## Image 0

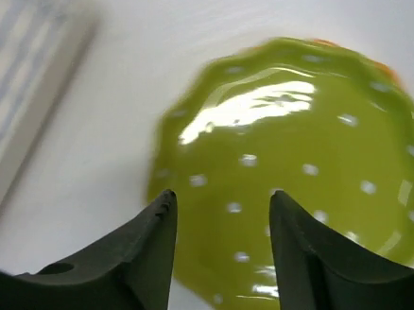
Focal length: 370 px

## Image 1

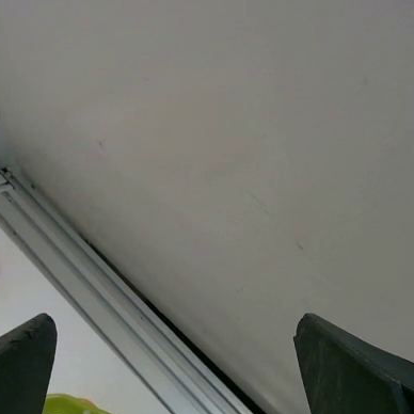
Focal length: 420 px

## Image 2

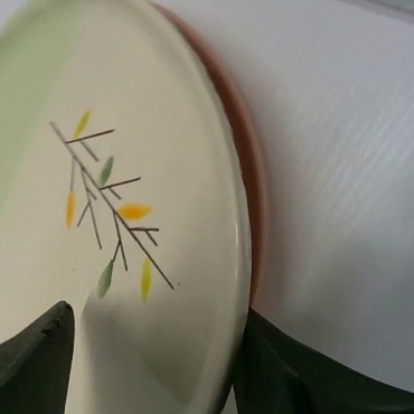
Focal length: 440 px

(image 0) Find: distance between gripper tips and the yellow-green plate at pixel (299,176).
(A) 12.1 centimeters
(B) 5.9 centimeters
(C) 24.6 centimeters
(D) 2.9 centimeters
A

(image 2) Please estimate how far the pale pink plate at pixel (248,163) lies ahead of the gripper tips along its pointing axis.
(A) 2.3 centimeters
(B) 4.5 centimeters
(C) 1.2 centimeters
B

